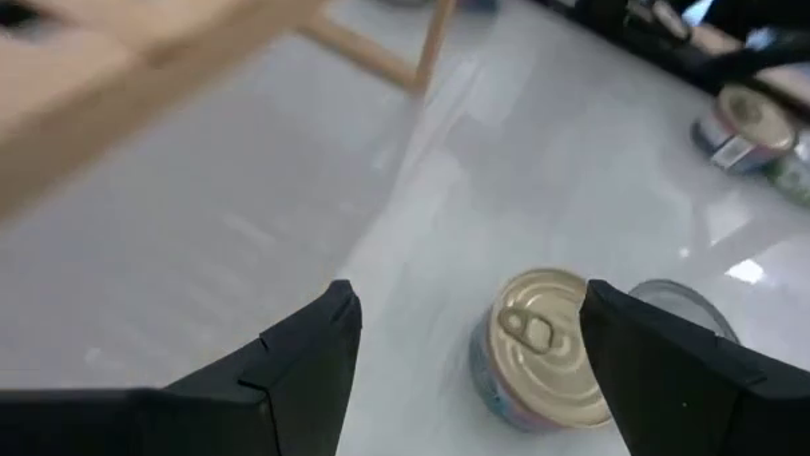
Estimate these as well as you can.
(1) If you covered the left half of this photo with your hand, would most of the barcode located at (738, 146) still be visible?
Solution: Yes
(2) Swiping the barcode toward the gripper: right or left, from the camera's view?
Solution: Left
